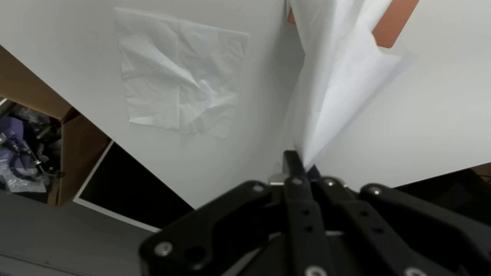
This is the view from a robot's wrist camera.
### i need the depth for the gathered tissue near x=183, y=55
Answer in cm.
46.3

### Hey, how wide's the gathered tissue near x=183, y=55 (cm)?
20.4

